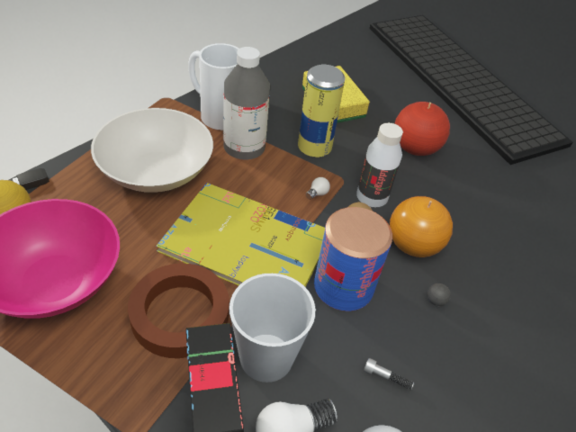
- How much is the distance from the can at 320,110 to the book at 242,238?
A) 0.436 meters
B) 0.107 meters
C) 0.216 meters
D) 0.053 meters
- C
- Report the point-to-point distance between the plug at 32,178 and pixel 567,94.
A) 1.487 meters
B) 0.922 meters
C) 2.398 meters
D) 3.867 meters
- B
- Depth ordering question: the can at 320,110 in front of pixel 49,296 relative to the camera?
A) Yes
B) No
- B
